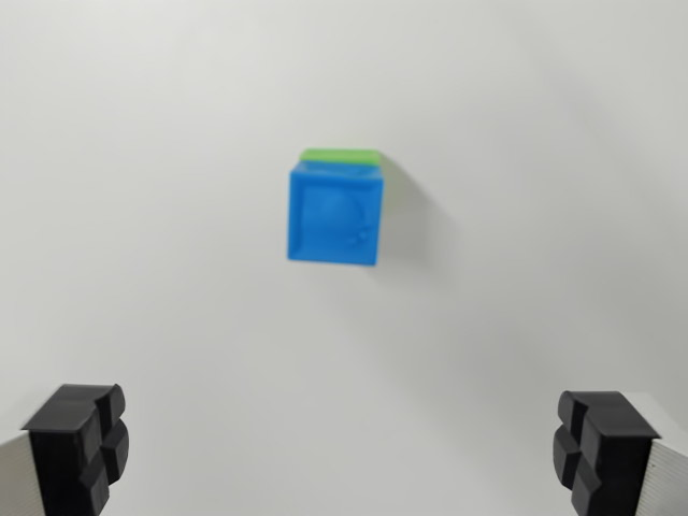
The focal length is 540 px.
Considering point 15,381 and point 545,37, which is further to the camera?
point 15,381

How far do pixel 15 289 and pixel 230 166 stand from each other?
0.202 metres

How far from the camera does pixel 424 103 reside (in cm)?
39.9

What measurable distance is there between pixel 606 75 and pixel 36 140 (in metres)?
0.420

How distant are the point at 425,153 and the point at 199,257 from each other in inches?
7.62

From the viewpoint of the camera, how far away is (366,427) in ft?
1.549

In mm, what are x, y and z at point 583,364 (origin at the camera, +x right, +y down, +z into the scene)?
(192, 87, 456)

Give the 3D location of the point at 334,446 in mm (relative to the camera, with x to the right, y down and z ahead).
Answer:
(-15, 163, 478)

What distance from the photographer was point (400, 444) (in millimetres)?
477

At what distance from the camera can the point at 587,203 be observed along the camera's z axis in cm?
42.0

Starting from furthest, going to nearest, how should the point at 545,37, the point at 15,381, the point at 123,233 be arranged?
the point at 15,381 > the point at 123,233 > the point at 545,37

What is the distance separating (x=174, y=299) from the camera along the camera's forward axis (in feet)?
1.446

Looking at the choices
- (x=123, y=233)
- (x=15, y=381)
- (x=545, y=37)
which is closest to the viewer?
(x=545, y=37)

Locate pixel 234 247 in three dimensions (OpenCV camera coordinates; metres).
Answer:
(-0.093, -0.010, 0.429)

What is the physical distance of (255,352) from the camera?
0.453 meters

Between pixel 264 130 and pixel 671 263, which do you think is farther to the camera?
pixel 671 263

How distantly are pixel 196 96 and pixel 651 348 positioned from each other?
0.412 m

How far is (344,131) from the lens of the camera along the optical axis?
40.5 cm

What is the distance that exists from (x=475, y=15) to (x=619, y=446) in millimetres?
354

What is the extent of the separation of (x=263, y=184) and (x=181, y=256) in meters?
0.089

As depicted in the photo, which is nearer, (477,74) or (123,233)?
(477,74)

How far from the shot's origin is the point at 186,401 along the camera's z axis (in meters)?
0.466

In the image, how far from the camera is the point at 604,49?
15.34 inches
